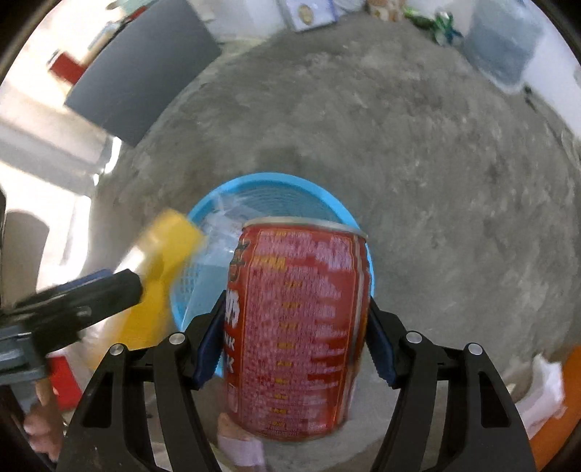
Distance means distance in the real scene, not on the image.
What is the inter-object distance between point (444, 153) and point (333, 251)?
438mm

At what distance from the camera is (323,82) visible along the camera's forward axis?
460mm

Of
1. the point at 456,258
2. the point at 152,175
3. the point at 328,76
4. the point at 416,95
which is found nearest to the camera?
the point at 456,258

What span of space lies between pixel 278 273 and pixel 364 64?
0.636 m

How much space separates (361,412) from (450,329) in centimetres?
22.9

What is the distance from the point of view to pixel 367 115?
0.414m

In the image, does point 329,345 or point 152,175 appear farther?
point 152,175

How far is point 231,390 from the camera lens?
2.97 inches

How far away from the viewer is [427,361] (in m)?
0.060

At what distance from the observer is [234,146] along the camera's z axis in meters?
0.482

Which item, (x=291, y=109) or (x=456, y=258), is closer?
(x=456, y=258)

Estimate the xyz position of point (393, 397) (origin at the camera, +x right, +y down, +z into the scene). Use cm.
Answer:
(18.1, 30.0, 30.5)

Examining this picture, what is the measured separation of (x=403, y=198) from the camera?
0.367m

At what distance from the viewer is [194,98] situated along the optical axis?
0.577 meters

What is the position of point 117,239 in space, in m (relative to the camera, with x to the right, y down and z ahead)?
(-0.573, 0.008, 0.538)

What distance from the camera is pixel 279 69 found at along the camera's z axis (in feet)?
1.671

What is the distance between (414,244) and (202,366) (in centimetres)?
37.3
